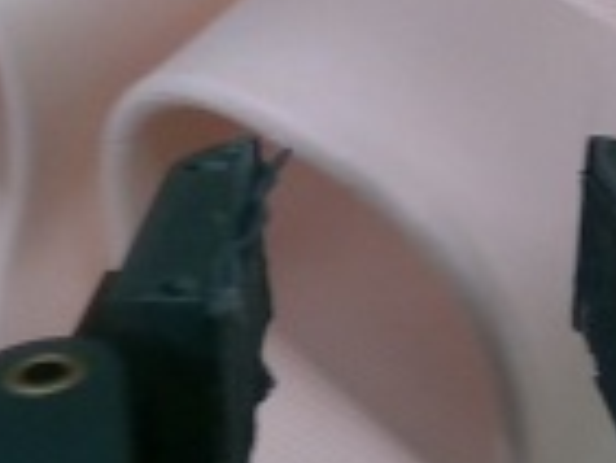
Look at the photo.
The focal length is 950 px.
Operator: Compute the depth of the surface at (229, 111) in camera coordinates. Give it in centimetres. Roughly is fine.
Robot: 14 centimetres.
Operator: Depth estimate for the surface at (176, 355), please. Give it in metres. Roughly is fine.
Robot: 0.07 metres.
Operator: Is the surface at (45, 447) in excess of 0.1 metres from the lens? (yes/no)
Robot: No.
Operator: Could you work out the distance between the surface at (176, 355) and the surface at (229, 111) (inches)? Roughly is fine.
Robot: 3 inches.
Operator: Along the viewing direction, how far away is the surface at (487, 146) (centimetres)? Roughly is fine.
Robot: 14 centimetres.
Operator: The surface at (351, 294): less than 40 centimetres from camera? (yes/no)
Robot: Yes.
